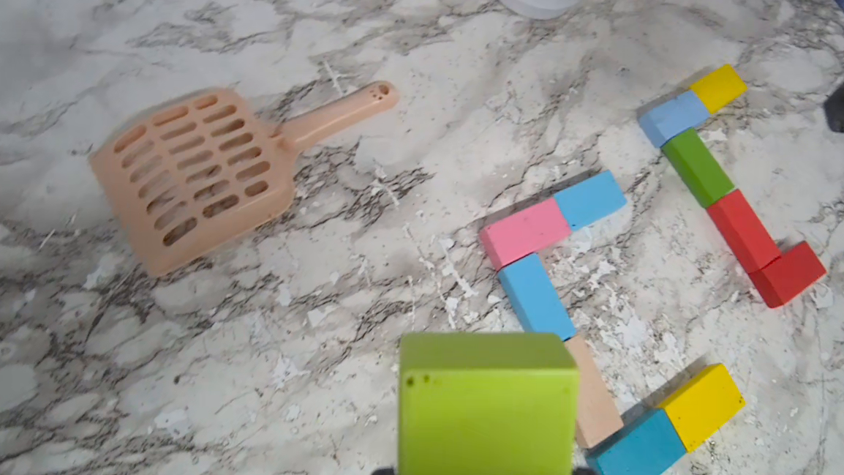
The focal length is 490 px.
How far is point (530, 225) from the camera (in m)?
0.349
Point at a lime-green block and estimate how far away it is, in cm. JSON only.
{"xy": [488, 389], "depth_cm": 8.0}
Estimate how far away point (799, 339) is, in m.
0.395
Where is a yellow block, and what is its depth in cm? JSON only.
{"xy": [707, 401], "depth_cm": 33.7}
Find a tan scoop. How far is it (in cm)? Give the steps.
Position in the image: (195, 170)
Endpoints: (116, 214), (373, 83)
Size in pixels = √((373 - 116)² + (214 - 83)²) = 288 px
True size ≈ 18.0 cm
Distance = focal length · true size / size in pixels = 490 · 18.0 / 288 = 30.6 cm
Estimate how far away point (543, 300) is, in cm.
33.2
